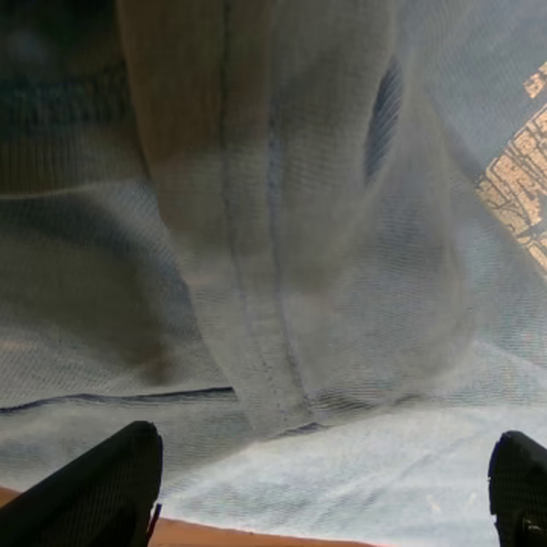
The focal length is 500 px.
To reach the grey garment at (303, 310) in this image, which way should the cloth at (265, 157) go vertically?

down

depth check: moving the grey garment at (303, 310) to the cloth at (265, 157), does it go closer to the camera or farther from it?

closer

